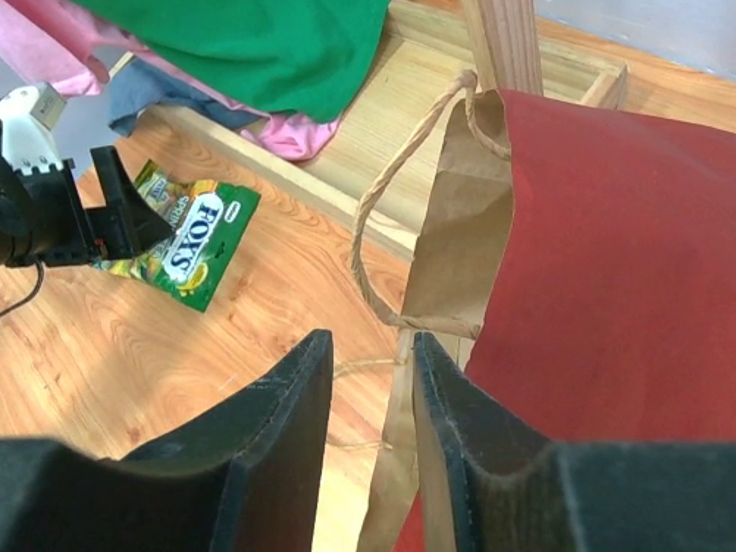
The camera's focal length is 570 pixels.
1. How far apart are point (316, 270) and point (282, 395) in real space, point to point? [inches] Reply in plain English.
That's roughly 18.1 inches.
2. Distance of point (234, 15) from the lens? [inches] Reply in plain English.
About 22.7 inches from the camera.
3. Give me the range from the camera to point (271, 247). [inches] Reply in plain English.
It's about 23.2 inches away.
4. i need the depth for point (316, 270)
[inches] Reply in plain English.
Approximately 21.9 inches.
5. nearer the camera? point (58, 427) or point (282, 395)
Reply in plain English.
Point (282, 395), by the look of it.
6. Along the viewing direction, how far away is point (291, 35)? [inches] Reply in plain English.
It's 23.5 inches away.
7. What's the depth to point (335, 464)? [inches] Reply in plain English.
18.5 inches.
